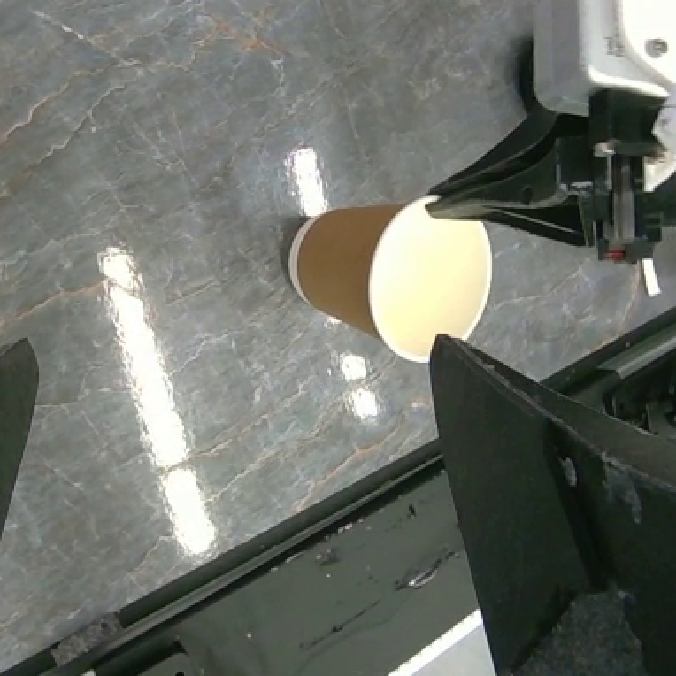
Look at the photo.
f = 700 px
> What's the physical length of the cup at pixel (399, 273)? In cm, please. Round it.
About 11 cm.
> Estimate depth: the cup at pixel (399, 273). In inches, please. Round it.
About 16 in.
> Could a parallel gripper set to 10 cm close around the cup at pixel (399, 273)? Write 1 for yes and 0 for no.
1
